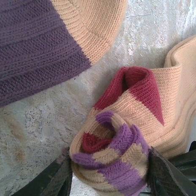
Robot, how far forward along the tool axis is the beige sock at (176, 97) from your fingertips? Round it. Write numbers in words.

Two inches

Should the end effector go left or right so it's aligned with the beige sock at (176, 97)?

Right

